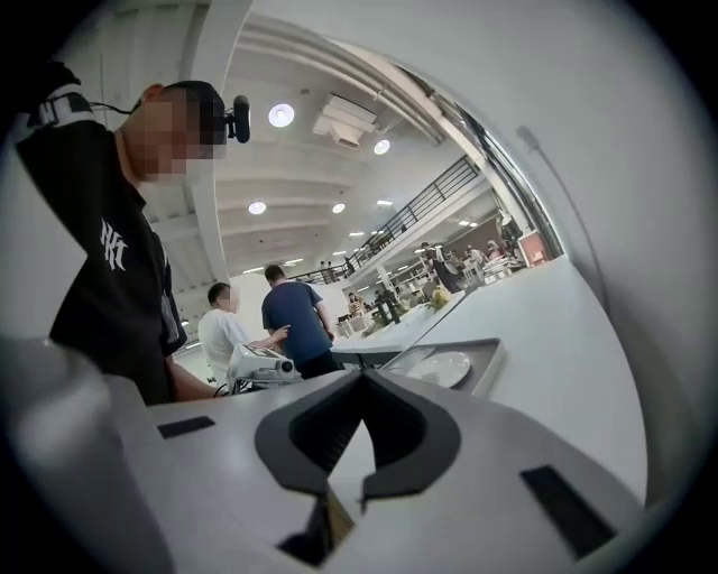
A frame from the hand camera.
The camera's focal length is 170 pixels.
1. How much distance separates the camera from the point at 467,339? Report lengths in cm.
51.9 centimetres
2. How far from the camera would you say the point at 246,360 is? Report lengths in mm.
197 millimetres
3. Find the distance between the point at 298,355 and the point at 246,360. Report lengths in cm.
145.2 centimetres
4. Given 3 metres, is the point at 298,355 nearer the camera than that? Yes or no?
yes
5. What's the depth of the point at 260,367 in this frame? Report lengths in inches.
8.2 inches
